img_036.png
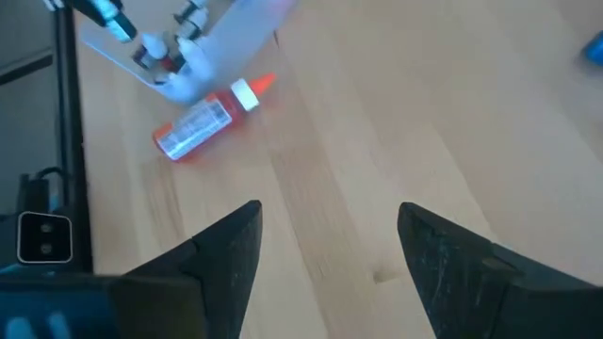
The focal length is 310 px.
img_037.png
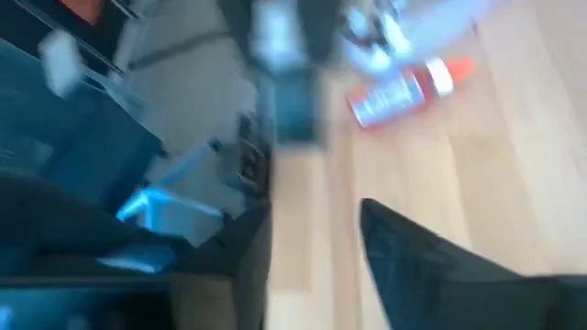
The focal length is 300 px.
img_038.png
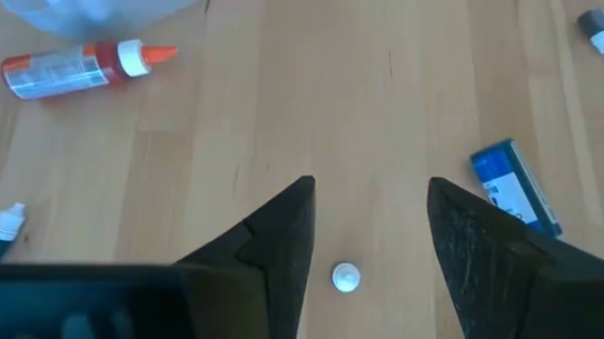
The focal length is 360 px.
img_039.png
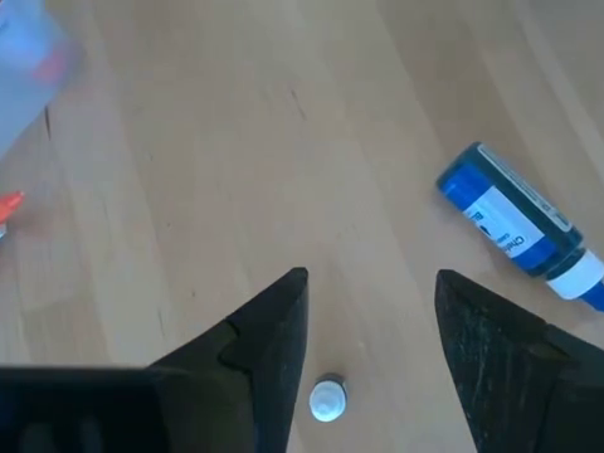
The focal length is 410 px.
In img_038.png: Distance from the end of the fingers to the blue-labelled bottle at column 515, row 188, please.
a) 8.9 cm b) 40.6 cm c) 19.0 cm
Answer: c
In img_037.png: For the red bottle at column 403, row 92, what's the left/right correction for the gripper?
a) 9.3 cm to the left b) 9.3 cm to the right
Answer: b
